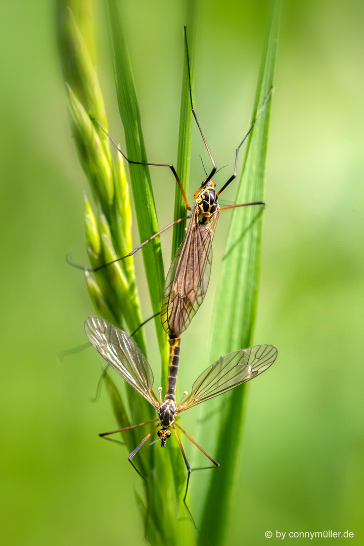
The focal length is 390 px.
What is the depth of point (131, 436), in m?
0.04
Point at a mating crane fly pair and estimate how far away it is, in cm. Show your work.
Location: (180, 316)
Endpoints: (186, 41), (190, 512)
Apparent size = √((190 − 186)² + (512 − 41)²) = 471 px
Actual size ≈ 5.2 cm
Distance = focal length × actual size / apparent size = 390 × 5.2 / 471 = 4.3 cm
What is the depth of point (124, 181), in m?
0.04
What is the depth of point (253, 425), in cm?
5.3
